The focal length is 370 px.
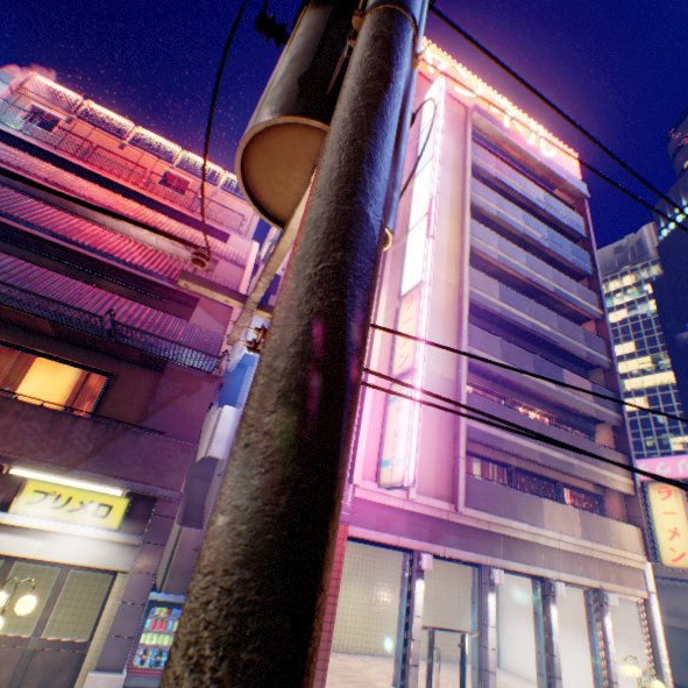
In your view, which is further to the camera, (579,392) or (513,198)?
(513,198)

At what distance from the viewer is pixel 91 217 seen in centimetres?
1471

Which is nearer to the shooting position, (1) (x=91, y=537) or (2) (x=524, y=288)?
(1) (x=91, y=537)

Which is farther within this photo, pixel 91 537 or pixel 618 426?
pixel 618 426

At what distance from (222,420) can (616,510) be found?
723 inches

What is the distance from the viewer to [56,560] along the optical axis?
7.50 meters

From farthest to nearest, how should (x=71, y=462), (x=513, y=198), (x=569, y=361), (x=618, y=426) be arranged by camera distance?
(x=513, y=198)
(x=569, y=361)
(x=618, y=426)
(x=71, y=462)

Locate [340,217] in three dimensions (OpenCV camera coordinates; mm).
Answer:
(-8, -267, 794)

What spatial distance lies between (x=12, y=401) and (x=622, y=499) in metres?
22.7

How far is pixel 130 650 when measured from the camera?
7.53m

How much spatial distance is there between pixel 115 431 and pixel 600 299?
2477cm

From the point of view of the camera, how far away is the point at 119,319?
370 inches

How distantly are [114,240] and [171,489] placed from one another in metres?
8.90

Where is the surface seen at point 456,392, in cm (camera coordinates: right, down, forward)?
(430, 189, 1425)

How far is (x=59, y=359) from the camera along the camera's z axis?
9355 millimetres

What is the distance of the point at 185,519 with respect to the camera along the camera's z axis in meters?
17.1

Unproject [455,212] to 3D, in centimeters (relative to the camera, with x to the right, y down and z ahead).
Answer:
(557, -655, 1892)

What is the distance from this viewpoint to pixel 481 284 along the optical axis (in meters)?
17.4

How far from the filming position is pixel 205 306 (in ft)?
39.5

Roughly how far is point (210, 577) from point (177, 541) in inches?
612

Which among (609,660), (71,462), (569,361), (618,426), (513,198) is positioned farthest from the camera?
(513,198)

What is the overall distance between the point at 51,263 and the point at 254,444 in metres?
14.5

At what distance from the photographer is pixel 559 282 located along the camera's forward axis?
2073 centimetres
